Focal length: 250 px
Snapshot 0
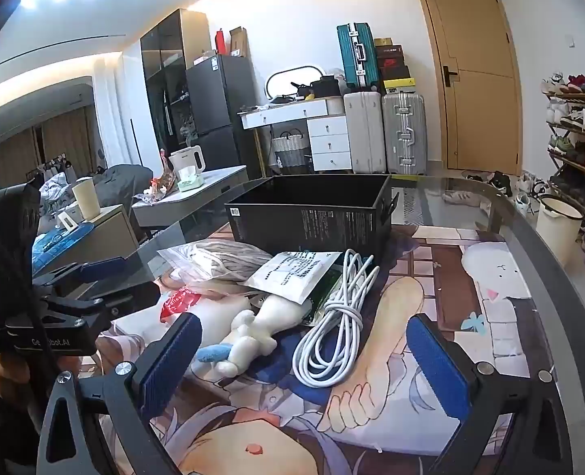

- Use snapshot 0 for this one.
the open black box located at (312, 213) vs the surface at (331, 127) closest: The open black box located at (312, 213)
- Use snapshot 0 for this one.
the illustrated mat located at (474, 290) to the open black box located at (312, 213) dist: 177mm
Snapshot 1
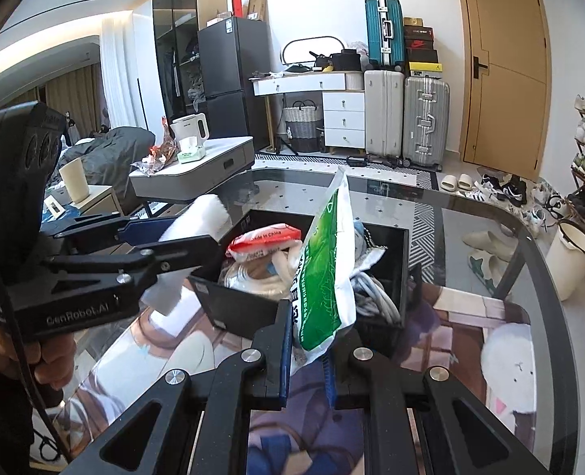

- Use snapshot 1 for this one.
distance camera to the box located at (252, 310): 187mm
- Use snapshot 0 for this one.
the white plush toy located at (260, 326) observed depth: 170mm
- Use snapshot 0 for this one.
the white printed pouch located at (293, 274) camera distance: 210mm
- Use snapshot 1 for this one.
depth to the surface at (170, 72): 2174mm
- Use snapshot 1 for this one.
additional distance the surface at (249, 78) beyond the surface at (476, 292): 1704mm
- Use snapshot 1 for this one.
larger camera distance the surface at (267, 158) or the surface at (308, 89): The surface at (267, 158)
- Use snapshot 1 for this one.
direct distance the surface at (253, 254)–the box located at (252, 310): 49mm
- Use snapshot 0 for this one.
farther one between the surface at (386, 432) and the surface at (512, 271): The surface at (512, 271)
